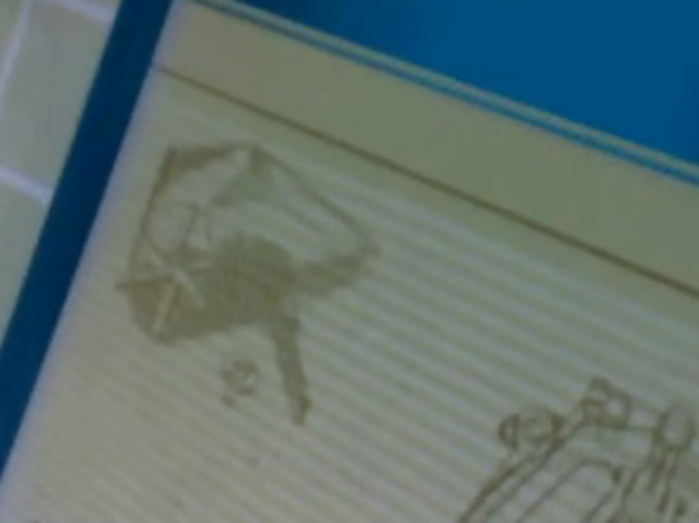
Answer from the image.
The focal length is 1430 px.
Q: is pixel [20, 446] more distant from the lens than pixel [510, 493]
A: yep
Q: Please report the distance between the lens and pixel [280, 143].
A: It's about 10.1 in away.
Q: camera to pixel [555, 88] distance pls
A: 8.7 in.
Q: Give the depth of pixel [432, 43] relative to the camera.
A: Looks like 9.4 in.
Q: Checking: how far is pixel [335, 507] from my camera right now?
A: 9.3 in.
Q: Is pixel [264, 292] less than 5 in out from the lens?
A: nope
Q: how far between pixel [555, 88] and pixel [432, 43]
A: That's roughly 1.0 in.
